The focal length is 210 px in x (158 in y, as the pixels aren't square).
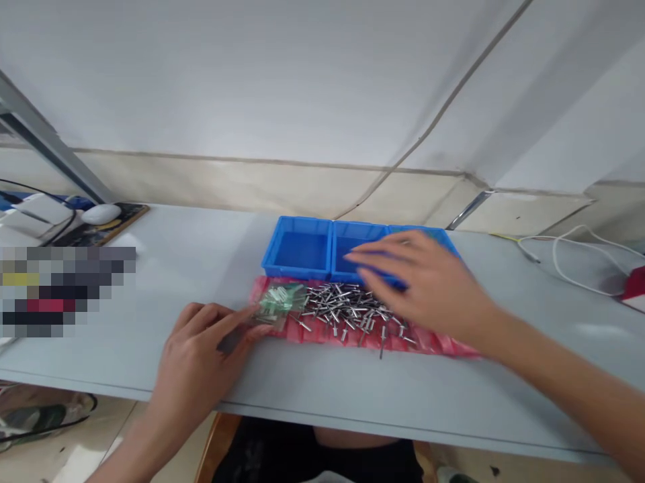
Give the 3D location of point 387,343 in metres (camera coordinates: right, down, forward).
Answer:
(0.076, 0.163, 0.266)

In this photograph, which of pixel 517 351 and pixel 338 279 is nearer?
pixel 517 351

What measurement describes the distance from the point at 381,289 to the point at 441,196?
0.41 m

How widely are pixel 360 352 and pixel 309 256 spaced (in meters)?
0.20

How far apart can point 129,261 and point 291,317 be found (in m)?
0.31

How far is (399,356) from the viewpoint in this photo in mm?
265

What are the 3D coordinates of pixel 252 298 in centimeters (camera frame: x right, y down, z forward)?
(-9.8, 10.6, 28.8)

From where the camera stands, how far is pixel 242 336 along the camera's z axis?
0.23m

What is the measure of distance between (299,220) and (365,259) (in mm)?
197

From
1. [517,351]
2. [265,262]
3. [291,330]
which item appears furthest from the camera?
[265,262]

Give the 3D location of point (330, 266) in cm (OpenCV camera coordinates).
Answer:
(1.0, 4.6, 30.4)

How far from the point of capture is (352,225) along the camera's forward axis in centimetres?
39.5

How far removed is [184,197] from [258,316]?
47.1cm

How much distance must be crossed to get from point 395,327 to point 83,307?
1.498 feet

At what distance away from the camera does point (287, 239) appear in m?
0.40

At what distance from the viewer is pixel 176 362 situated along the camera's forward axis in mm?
178

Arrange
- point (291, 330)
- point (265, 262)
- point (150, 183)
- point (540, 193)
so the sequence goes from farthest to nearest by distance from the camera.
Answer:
point (150, 183) > point (540, 193) > point (265, 262) > point (291, 330)

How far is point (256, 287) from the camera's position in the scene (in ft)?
1.01

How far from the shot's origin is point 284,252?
0.38 meters

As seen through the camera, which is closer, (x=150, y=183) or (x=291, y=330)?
(x=291, y=330)

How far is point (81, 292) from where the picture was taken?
291mm

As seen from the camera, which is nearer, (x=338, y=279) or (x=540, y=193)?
(x=338, y=279)

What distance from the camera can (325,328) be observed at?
266 mm
